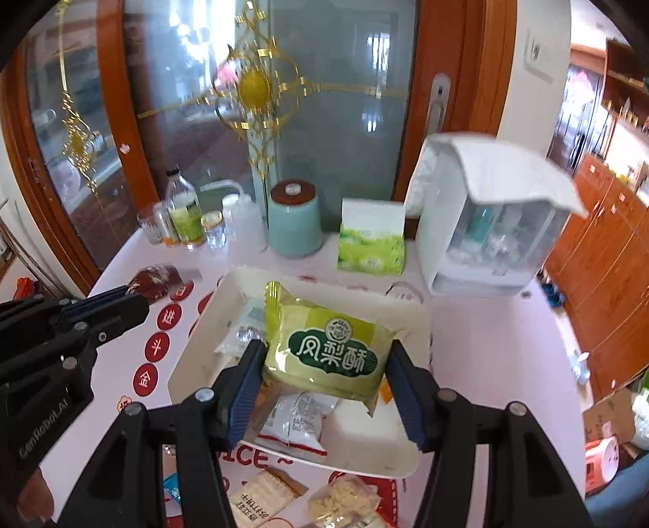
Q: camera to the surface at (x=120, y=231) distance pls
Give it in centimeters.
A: 118.9 centimeters
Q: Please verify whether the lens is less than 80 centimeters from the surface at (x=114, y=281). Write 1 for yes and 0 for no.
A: 1
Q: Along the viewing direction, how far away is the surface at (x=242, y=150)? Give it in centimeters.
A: 48.9 centimeters
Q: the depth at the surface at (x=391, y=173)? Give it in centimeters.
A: 51.5 centimeters
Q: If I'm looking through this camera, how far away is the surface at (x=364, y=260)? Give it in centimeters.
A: 47.7 centimeters
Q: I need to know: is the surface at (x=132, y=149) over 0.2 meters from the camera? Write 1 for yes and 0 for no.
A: 1
